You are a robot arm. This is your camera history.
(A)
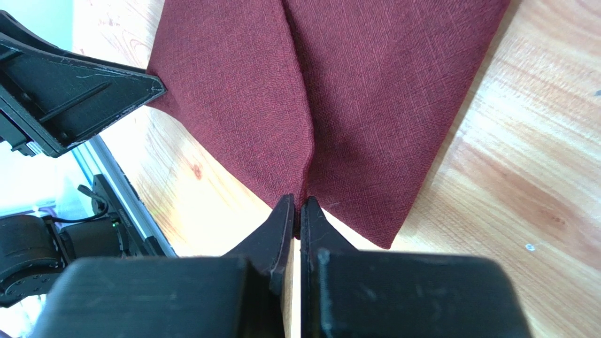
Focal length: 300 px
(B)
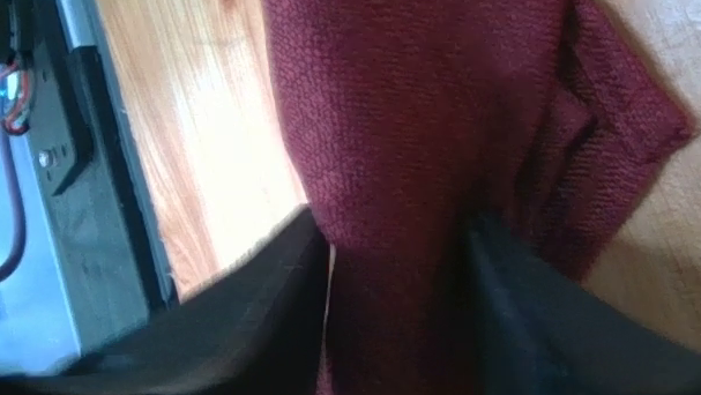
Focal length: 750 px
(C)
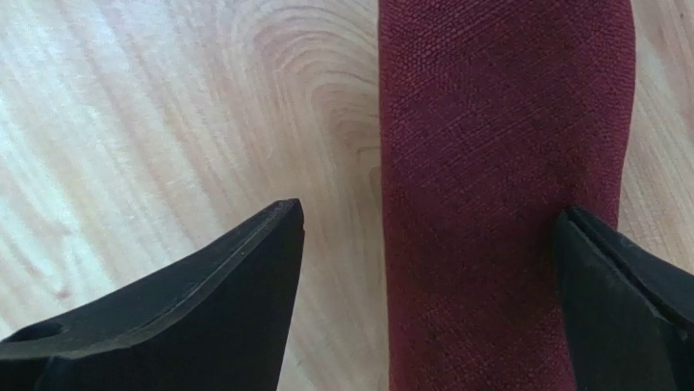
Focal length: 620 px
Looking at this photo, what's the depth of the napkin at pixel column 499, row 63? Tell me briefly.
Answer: Roughly 13.3cm.
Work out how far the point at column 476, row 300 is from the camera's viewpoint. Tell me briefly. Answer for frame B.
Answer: I'd say 12.2cm.
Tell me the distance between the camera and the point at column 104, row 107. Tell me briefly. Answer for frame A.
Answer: 21.4cm, roughly.
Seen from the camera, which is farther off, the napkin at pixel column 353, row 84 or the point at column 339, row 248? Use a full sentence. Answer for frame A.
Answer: The napkin at pixel column 353, row 84 is the farther one.
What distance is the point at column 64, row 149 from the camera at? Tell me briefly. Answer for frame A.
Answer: Approximately 20.2cm.
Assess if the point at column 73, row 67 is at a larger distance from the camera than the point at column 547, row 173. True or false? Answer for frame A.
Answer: True
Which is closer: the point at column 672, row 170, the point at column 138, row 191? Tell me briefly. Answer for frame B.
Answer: The point at column 672, row 170 is closest.
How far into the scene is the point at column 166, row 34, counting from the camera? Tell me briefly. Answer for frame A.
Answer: I'd say 23.5cm.
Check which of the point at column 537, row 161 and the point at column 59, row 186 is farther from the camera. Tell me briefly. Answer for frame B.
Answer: The point at column 59, row 186 sits farther back.
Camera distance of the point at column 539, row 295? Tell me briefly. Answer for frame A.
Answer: I'd estimate 12.8cm.
